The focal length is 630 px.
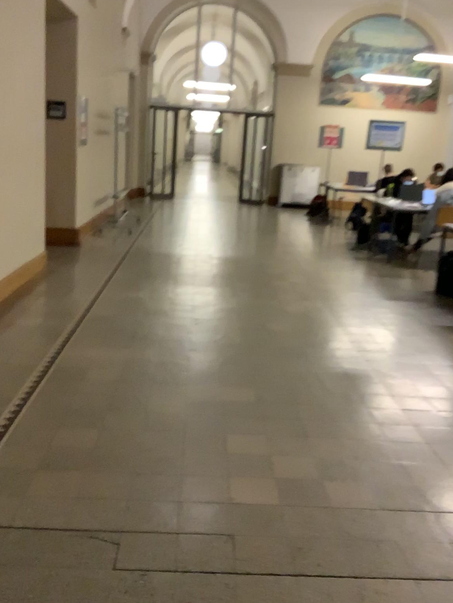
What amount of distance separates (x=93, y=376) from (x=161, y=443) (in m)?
0.87

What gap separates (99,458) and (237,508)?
0.66 m

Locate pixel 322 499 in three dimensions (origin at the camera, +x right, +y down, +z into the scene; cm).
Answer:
(38, 79, 254)

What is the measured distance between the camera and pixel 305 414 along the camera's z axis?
3.31m

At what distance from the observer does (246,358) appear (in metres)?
4.06

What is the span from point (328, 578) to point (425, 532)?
0.49 m

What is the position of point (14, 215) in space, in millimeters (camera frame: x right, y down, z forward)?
(-1638, -667, 4827)

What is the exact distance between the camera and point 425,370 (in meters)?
4.09

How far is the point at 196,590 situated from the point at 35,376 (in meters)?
1.86

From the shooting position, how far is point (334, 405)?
344 centimetres

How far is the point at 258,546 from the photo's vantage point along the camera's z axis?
7.30 ft

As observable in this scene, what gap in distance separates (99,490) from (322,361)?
2.01 meters

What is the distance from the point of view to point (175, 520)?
7.65 feet

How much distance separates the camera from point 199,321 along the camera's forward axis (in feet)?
15.6

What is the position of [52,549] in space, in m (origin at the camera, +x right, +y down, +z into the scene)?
(-0.58, 0.82, 2.12)

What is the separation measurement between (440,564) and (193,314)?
2965 mm

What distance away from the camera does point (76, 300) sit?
499 cm

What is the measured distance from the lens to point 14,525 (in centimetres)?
222
